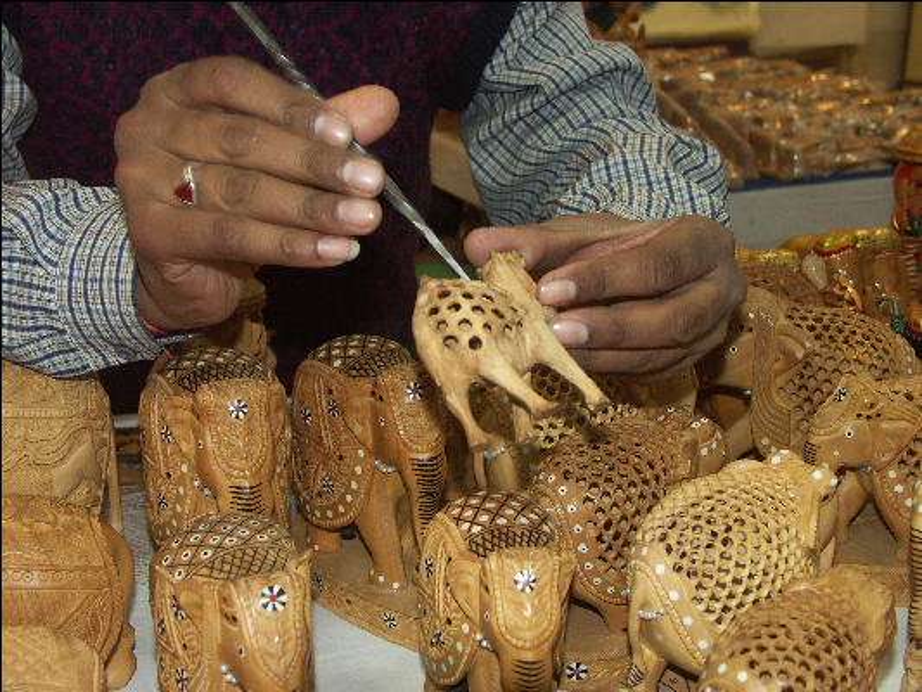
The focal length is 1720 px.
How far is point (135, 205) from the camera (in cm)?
54.2
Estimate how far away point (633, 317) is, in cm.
58.1
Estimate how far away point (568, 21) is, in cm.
75.3
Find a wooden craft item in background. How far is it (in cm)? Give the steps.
Pixel: (367, 447)
Opposite edges: (357, 334), (379, 585)
Size in the image = sqrt((379 - 357)^2 + (585 - 334)^2) = 252 px
Physical size: about 10.0 cm
Distance = focal length * physical size / size in the image = 1720 * 10.0 / 252 = 68.3 cm
